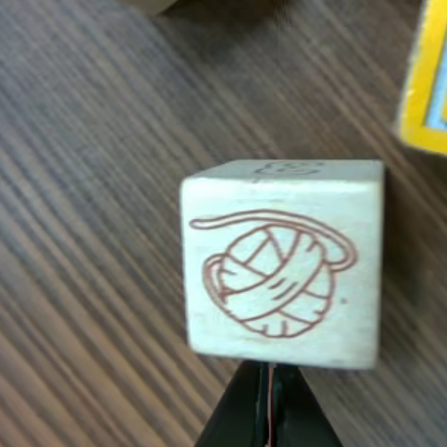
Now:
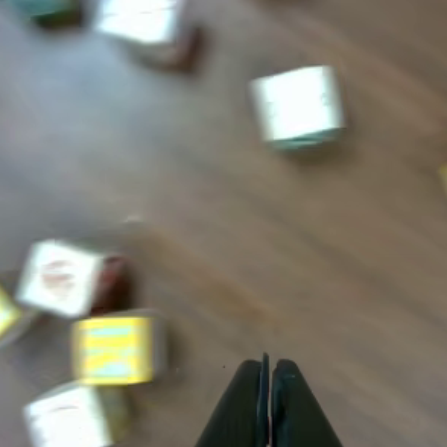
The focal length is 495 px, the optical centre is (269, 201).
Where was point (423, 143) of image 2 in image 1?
out of view
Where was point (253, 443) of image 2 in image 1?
on the gripper
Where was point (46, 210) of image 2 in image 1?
out of view
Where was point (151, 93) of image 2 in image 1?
out of view
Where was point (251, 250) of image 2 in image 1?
out of view
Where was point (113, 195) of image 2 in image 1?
out of view
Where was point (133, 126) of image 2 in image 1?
out of view
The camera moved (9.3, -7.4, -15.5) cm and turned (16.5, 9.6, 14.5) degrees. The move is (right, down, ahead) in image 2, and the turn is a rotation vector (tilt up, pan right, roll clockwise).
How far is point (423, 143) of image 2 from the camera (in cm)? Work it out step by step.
Match in image 1: out of view, so can't triangulate
Depth ≈ 25.3 cm
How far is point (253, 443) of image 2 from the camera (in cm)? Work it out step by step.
Match in image 1: it moves with the camera, so can't triangulate
Depth ≈ 6.3 cm
